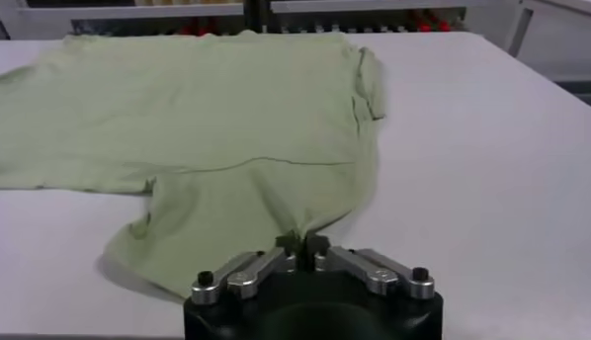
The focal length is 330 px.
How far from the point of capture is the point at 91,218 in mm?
263

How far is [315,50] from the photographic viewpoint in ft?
1.706

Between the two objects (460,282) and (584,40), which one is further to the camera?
(584,40)

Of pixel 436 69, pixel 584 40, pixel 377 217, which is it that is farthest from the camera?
pixel 584 40

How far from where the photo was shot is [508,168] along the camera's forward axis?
0.936 feet

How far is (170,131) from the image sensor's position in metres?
0.352

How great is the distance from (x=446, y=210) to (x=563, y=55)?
2.419 m

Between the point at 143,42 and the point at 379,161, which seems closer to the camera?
the point at 379,161

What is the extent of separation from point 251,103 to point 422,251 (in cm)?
26.3

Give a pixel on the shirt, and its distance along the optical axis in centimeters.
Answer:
(221, 125), 35.9 centimeters

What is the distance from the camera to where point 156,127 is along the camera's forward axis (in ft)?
1.176

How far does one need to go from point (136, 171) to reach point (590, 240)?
1.176 ft

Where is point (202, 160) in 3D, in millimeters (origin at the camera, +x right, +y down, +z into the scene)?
(-88, -9, 308)

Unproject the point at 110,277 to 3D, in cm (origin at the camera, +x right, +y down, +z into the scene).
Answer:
(-12.4, 7.2, 21.7)

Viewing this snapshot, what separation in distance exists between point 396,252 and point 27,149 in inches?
14.28

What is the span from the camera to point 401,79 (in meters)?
0.426

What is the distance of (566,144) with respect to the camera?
0.308 meters

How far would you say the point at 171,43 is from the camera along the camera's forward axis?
56.7cm
